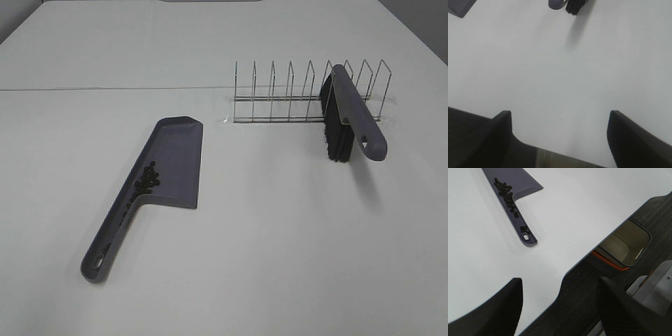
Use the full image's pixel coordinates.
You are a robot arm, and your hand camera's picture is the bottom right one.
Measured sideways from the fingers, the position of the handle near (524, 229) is 75 millimeters left.
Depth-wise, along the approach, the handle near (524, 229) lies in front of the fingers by 278 millimeters.
